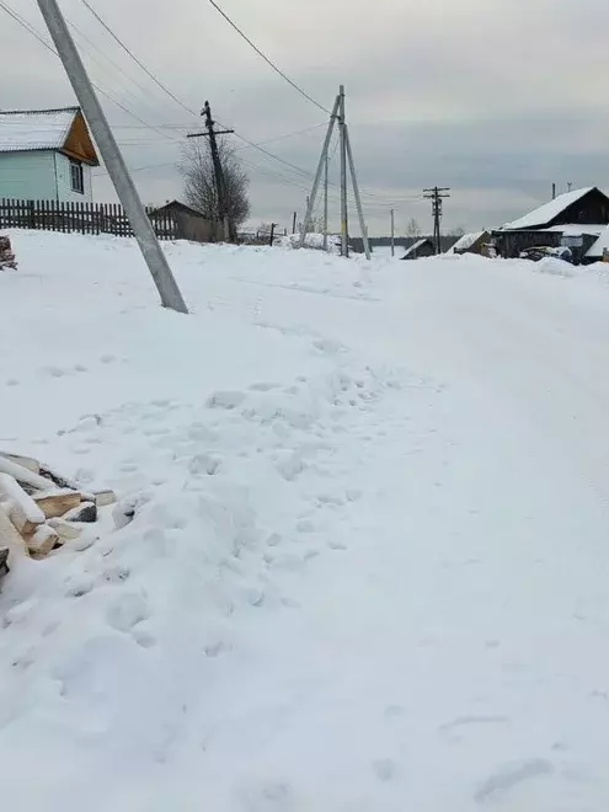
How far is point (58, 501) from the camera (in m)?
4.180
